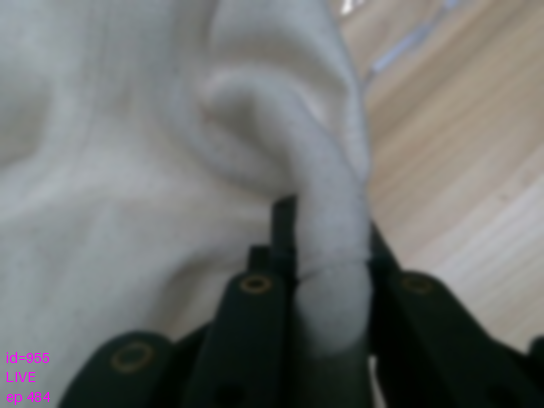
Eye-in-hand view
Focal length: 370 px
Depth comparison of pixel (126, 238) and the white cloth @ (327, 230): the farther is pixel (126, 238).
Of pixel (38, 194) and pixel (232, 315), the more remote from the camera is pixel (38, 194).
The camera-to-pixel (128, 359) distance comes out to 0.057m.
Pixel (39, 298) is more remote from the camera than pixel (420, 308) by 0.064m.
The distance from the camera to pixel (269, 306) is 0.065m.
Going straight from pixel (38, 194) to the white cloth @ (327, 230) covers 0.145m.
